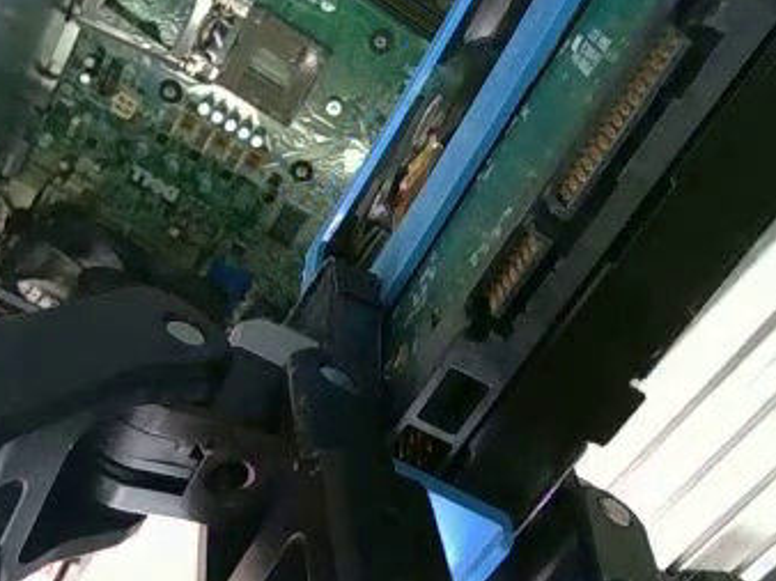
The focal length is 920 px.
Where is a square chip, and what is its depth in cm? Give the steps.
Pixel: (272, 70)
Edges: (234, 43), (311, 89)
Span in pixels = sqrt((311 - 234)**2 + (89 - 43)**2) = 90 px
True span ~ 4.2 cm
Distance from the camera = focal length * true span / span in pixels = 920 * 4.2 / 90 = 42.9 cm
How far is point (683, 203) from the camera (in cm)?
10.6
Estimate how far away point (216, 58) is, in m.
0.434
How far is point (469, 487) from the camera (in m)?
0.126
